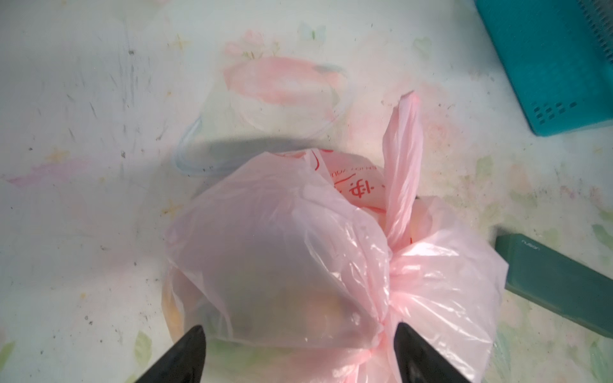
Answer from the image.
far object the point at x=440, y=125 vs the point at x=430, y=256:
the point at x=440, y=125
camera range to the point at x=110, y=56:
280 millimeters
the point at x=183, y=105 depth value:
281 millimeters
